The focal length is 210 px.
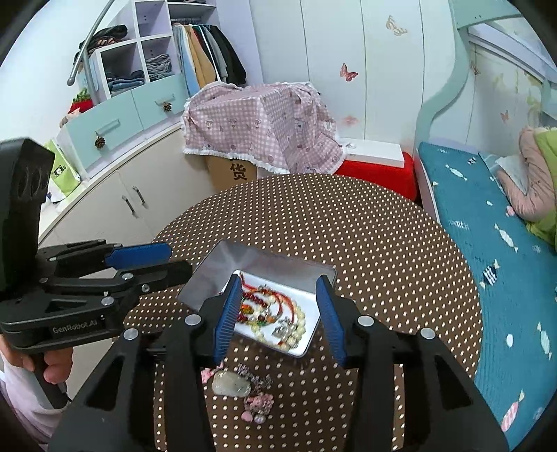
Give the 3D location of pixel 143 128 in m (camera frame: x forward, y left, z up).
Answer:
(0.855, 0.683, 0.498)

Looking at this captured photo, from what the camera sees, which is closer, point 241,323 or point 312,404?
point 312,404

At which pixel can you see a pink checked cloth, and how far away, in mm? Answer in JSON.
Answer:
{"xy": [261, 129], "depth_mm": 859}

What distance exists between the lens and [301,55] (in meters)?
1.126

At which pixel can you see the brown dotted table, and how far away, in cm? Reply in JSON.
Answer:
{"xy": [348, 226], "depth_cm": 33.8}

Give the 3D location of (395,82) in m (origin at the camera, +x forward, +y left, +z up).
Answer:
(1.016, -0.768, 0.945)

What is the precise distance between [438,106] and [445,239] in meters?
1.320

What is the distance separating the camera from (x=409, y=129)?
118.9 cm

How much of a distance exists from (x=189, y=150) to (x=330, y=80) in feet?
3.394

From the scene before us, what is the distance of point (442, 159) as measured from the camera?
99.9 cm

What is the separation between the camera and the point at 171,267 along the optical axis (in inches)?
5.08

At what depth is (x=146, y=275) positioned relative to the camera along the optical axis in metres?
0.113

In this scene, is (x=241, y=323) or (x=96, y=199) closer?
(x=241, y=323)

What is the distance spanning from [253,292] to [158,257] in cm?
13.8

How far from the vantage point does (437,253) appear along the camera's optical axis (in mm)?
262

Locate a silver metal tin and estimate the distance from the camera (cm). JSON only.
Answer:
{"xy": [216, 264], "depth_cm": 24.4}

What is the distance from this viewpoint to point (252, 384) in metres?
0.180

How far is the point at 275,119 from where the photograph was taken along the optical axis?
92.1cm

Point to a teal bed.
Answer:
(487,226)

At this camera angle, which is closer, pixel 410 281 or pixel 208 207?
pixel 410 281

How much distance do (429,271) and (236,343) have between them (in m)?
0.273
